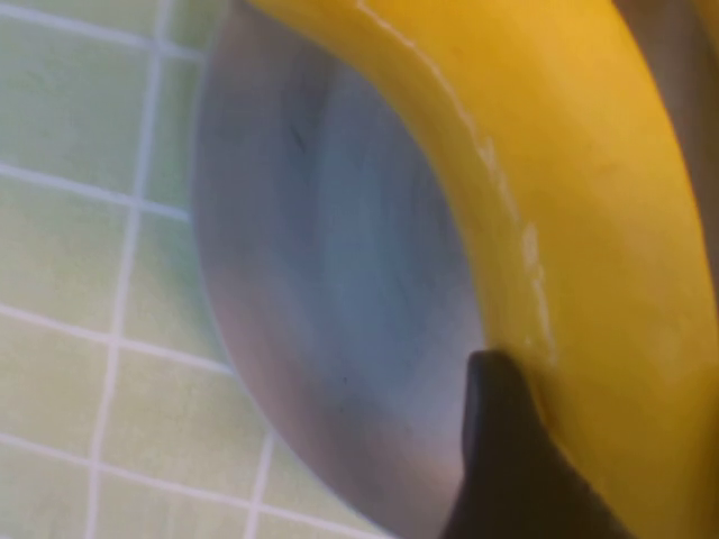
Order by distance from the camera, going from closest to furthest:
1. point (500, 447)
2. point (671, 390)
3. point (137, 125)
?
point (500, 447) → point (671, 390) → point (137, 125)

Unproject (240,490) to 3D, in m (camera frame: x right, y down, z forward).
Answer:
(-0.031, 0.061, 0.194)

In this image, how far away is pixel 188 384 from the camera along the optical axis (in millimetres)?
186

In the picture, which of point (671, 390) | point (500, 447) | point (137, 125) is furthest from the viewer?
point (137, 125)

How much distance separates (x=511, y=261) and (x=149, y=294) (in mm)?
106

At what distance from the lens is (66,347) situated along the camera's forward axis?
0.188 meters

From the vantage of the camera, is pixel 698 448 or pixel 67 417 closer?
pixel 698 448

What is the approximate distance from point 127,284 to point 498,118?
0.376 feet

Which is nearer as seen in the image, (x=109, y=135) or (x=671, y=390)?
(x=671, y=390)

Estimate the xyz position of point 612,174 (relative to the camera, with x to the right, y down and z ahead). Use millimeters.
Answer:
(40, -16, 103)

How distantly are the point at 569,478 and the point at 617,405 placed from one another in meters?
0.033

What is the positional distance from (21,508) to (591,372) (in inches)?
6.90

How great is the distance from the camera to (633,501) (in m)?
0.108

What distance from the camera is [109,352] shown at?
0.186 m

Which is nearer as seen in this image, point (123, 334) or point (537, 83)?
point (537, 83)

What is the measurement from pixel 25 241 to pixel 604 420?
150 mm

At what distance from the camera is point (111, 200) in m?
0.175

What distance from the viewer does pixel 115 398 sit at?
0.624 feet

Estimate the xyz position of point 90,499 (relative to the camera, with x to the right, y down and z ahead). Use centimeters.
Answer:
(-7.6, 6.5, 20.0)

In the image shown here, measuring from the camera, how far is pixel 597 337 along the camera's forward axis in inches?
4.16

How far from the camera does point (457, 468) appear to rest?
0.175m

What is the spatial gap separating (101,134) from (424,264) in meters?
0.087

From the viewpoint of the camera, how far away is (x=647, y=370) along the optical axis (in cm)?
10.5
